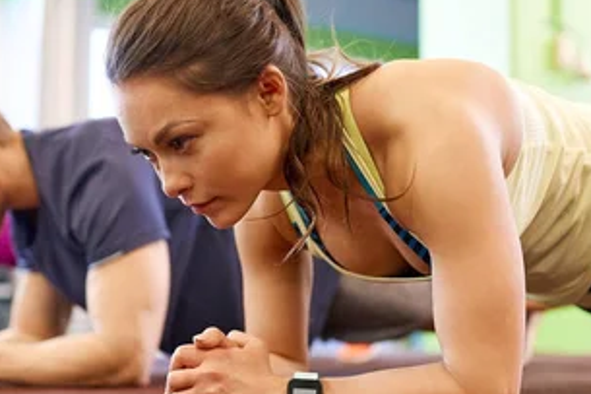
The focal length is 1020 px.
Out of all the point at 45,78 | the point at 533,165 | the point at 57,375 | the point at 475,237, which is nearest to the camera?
the point at 475,237

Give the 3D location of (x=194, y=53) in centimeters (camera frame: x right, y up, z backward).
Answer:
(-11, 16, -112)

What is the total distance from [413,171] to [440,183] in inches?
1.8

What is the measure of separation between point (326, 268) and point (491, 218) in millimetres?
1216

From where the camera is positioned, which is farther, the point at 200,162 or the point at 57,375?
the point at 57,375

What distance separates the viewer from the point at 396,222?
4.00 ft

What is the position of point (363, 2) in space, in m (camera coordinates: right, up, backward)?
(0.61, 1.75, -9.31)

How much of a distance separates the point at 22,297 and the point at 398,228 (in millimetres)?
1356

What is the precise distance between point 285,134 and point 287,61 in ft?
0.28

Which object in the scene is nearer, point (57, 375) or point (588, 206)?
point (588, 206)

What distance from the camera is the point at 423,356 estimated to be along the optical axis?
4.06m

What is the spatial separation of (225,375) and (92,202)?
0.87m

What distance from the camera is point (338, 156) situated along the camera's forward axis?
119 cm

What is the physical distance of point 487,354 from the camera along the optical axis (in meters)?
1.08

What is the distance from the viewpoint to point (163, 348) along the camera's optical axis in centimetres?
231

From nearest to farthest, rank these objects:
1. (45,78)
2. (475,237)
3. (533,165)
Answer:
1. (475,237)
2. (533,165)
3. (45,78)

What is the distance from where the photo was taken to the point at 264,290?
1437 millimetres

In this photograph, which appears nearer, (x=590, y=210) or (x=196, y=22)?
(x=196, y=22)

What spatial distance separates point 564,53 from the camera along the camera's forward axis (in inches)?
169

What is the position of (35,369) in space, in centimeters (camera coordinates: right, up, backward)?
(-49, -33, -193)

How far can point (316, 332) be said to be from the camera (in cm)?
239

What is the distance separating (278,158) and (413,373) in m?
0.29

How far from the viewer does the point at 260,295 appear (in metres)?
1.44
